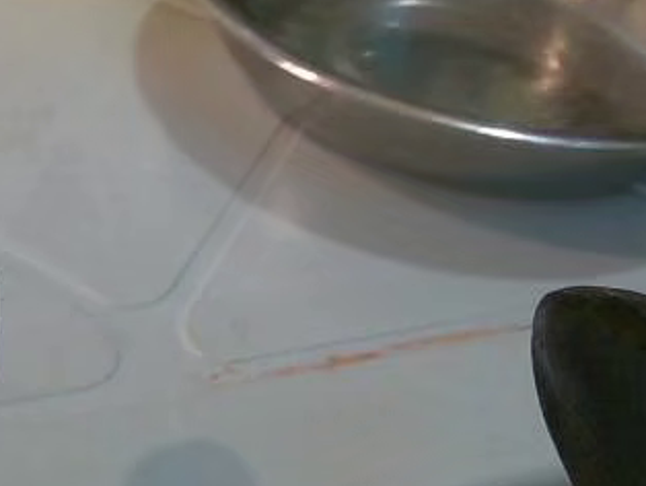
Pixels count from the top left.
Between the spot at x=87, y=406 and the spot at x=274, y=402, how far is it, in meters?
Estimated: 0.032 m.
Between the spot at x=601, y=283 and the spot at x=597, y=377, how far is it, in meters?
Estimated: 0.093 m.
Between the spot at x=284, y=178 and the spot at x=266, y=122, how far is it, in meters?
Estimated: 0.021 m.
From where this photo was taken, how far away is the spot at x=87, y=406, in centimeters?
I'd estimate 13.7 cm.
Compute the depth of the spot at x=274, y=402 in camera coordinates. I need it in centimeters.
14.6 cm or so.
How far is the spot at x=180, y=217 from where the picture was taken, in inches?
About 7.0 in from the camera.
